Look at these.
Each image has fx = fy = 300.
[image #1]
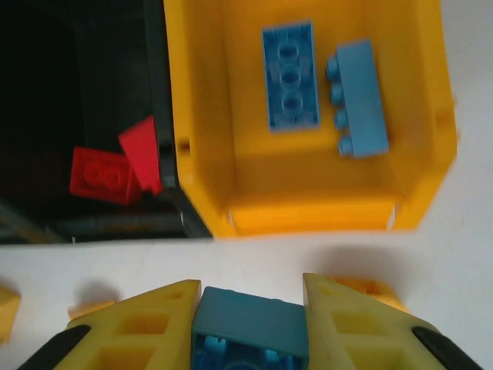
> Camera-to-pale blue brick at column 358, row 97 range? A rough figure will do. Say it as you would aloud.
seventeen centimetres
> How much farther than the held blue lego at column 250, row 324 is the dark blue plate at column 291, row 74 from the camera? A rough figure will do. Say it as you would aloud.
twelve centimetres
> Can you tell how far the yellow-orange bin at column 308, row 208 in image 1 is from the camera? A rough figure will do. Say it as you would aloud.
seventeen centimetres
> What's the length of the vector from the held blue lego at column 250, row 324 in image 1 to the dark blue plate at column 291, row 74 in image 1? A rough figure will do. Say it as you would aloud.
sixteen centimetres
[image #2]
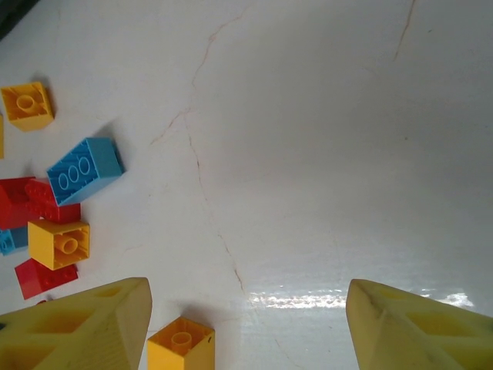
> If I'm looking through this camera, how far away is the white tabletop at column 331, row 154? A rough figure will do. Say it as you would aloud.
fifteen centimetres
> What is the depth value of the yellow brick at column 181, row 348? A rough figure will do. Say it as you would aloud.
nineteen centimetres
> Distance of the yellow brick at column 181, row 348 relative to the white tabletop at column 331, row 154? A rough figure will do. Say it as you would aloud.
fifteen centimetres
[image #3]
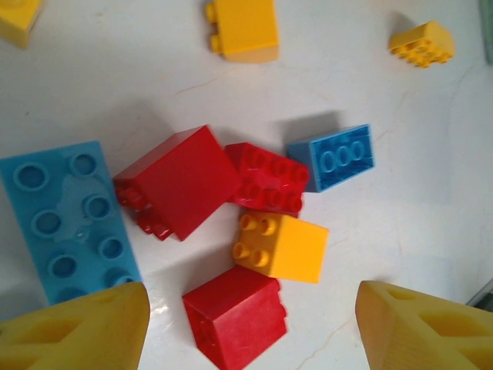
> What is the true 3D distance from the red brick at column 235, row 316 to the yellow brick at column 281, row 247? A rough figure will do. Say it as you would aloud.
four centimetres
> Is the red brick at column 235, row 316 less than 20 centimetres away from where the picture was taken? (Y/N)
Y
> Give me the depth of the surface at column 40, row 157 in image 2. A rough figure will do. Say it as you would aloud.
twenty-nine centimetres
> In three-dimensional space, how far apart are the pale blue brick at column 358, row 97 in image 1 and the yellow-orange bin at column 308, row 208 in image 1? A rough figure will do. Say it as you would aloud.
seven centimetres
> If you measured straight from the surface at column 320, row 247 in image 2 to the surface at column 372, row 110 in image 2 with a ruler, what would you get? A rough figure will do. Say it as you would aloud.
seven centimetres
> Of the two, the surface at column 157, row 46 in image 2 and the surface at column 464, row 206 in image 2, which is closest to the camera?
the surface at column 464, row 206 in image 2
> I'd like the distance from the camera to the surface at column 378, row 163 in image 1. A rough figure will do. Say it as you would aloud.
twenty centimetres
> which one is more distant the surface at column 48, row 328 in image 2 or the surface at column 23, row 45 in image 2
the surface at column 23, row 45 in image 2
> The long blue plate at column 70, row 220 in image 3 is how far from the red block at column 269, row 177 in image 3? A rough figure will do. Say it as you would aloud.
nine centimetres
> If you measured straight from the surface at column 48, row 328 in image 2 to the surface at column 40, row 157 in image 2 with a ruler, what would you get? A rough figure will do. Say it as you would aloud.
twenty-eight centimetres
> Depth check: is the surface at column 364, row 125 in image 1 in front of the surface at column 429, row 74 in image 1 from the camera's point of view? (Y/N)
N
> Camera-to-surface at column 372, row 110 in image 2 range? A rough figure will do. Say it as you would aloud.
fourteen centimetres
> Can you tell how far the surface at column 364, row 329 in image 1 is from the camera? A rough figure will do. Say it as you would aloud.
seven centimetres
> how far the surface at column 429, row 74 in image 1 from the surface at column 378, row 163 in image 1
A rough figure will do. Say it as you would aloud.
eight centimetres
